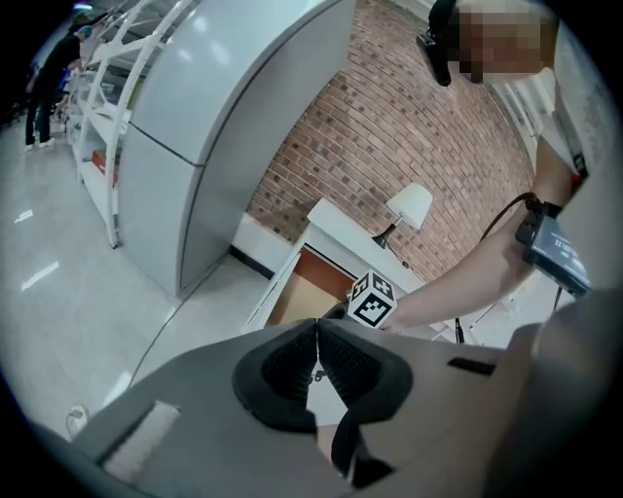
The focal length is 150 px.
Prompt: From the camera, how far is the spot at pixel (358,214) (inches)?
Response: about 36.8 in

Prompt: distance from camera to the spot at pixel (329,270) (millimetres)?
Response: about 503 mm

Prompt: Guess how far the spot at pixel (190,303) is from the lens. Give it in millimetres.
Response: about 629 mm

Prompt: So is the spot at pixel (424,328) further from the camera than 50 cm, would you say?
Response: yes

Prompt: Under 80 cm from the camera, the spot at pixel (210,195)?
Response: yes

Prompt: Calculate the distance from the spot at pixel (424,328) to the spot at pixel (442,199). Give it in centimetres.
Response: about 86.1 cm

